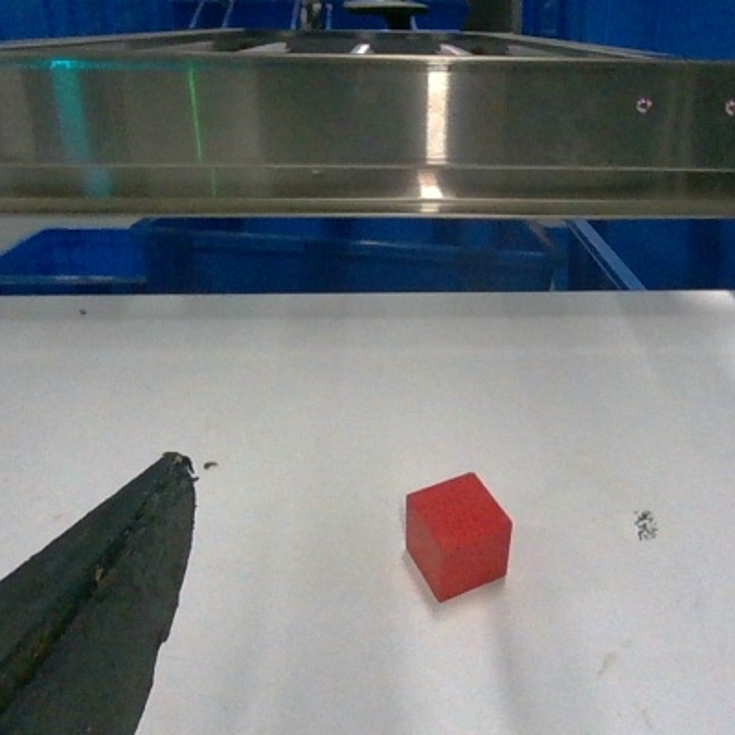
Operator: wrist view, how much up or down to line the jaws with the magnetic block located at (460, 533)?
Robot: 0.166 m down
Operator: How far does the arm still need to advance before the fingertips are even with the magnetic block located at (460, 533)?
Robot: 0.149 m
